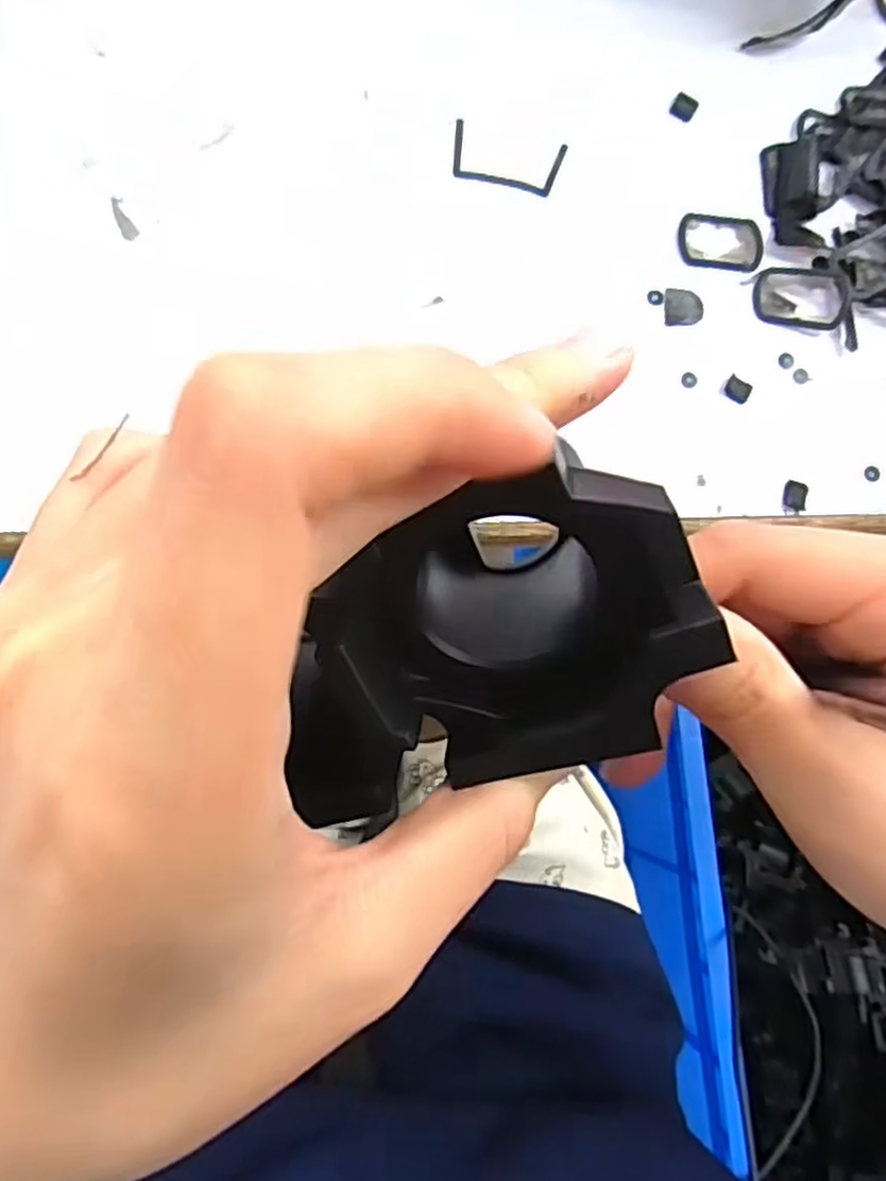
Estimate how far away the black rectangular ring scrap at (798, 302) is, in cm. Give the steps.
Endpoints: (752, 295), (844, 302)
Real size ≈ 2.6 cm
Apparent size = sqrt((844 - 752)^2 + (302 - 295)^2) = 92 px
Focal length ≈ 750 px
Depth = focal length * real size / apparent size = 750 * 2.6 / 92 = 21.2 cm
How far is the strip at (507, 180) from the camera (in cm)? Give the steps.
Endpoints: (452, 144), (560, 171)
Real size ≈ 3.1 cm
Apparent size = sqrt((560 - 452)^2 + (171 - 144)^2) = 111 px
Depth = focal length * real size / apparent size = 750 * 3.1 / 111 = 20.9 cm
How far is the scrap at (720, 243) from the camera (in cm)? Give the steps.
Endpoints: (676, 238), (764, 248)
Real size ≈ 2.5 cm
Apparent size = sqrt((764 - 676)^2 + (248 - 238)^2) = 89 px
Depth = focal length * real size / apparent size = 750 * 2.5 / 89 = 21.1 cm
